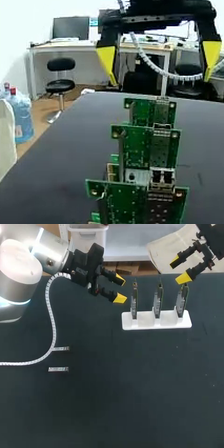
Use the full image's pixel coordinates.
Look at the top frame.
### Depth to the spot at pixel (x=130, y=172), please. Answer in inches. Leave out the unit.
8.4

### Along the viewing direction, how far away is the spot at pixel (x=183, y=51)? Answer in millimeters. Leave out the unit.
2528

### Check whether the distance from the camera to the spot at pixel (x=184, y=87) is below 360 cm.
Yes.

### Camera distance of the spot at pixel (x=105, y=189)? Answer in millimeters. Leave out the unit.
133

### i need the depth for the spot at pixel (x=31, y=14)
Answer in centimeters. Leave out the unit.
260.3

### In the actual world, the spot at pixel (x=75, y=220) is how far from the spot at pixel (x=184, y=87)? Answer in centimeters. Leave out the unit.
221.8

